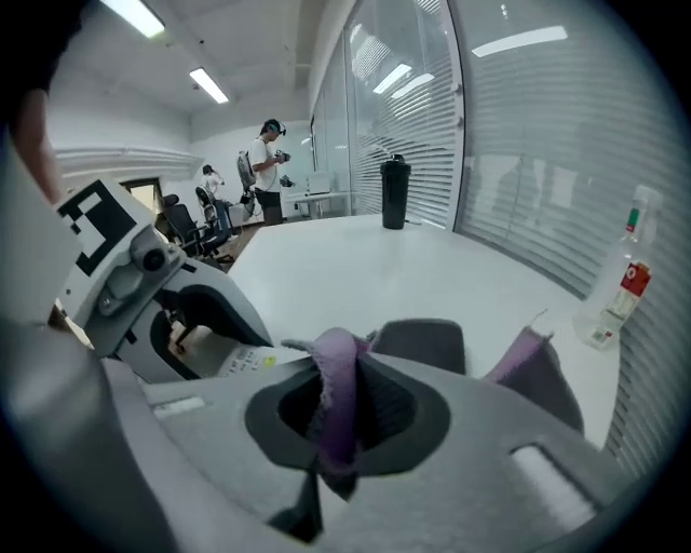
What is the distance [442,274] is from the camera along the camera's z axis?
0.805ft

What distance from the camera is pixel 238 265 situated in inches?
12.33

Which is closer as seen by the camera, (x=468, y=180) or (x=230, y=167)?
(x=468, y=180)

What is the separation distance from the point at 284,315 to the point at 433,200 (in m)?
0.591

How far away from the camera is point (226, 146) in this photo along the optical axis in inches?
107.74

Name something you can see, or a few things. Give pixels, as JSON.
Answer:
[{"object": "purple-and-grey cloth", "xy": [336, 400]}]

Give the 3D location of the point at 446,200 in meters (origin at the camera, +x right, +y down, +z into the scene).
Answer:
(0.319, -0.237, 0.458)

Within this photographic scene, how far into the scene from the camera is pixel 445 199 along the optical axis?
462 mm

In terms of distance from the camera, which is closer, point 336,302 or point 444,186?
point 336,302

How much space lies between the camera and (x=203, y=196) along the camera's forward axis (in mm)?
2272

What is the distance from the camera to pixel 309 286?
0.778 ft

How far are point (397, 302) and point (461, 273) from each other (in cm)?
14.4

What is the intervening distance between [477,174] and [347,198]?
1.325 m

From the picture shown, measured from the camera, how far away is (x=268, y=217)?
178.3 centimetres

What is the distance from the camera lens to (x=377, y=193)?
92.7 cm

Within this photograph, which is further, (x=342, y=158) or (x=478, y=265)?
(x=342, y=158)

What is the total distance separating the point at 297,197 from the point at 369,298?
1983 mm

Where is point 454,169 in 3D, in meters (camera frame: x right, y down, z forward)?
(0.311, -0.307, 0.382)
